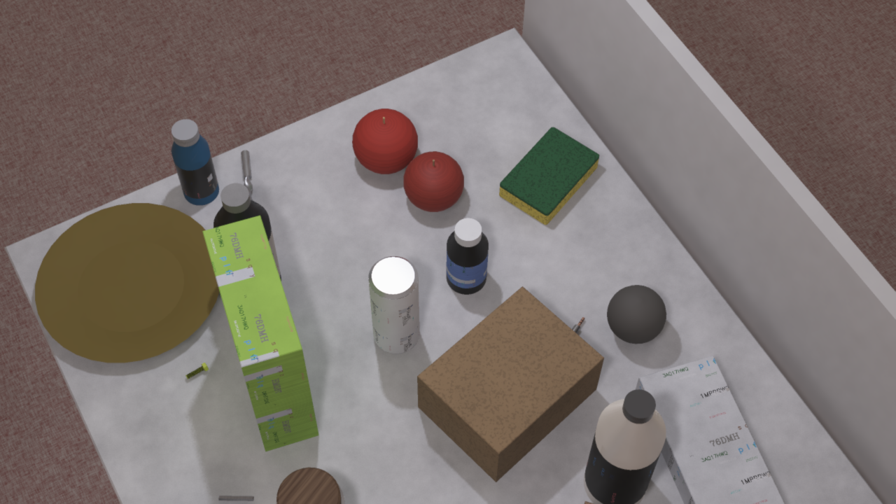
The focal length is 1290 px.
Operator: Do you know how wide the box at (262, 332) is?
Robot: ~0.06 metres.
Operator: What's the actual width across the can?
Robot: ~0.05 metres.
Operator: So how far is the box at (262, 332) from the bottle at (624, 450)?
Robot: ~0.37 metres.
